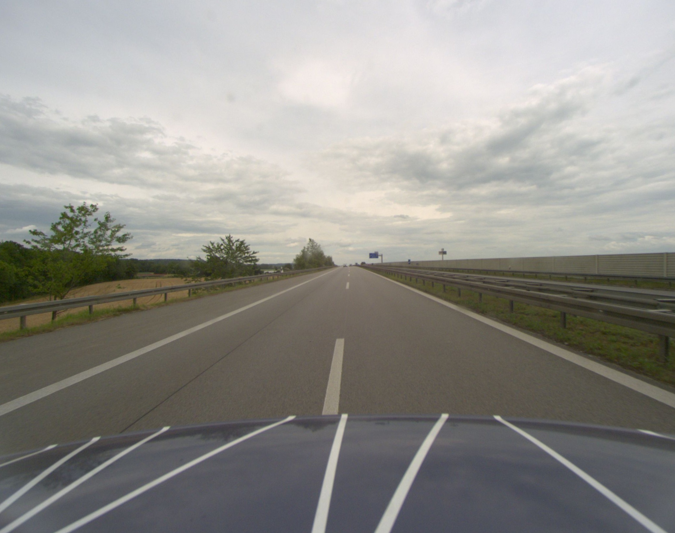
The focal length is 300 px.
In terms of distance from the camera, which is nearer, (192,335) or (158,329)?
(192,335)

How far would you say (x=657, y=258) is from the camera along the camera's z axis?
19012mm

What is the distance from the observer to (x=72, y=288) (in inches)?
526

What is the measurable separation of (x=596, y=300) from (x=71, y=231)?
19.2 metres

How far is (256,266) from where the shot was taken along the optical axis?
32.6 metres

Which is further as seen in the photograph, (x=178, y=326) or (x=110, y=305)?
(x=110, y=305)

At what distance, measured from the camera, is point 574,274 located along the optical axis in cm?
2374

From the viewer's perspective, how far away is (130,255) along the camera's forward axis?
15554 millimetres

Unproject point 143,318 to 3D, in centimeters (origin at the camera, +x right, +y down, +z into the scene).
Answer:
(-676, 181, 1056)

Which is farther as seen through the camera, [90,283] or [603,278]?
[603,278]

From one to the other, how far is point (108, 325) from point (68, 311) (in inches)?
43.0

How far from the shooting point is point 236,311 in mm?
11302

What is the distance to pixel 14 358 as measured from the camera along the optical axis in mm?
6149

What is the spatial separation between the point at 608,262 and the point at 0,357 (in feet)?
107

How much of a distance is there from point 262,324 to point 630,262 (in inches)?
1039

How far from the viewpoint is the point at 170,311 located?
11995 millimetres

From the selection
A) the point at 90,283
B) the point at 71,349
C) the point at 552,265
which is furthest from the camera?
the point at 552,265

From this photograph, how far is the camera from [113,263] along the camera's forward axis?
14615mm

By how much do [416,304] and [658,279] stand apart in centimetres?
1771

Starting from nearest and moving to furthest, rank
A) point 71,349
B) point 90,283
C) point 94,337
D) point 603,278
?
point 71,349 → point 94,337 → point 90,283 → point 603,278

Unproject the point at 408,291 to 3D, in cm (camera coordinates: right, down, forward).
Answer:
(379, 131, 1568)

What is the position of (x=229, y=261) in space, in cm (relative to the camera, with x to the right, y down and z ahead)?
(-1082, -55, 3021)

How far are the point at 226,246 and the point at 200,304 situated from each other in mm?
16330
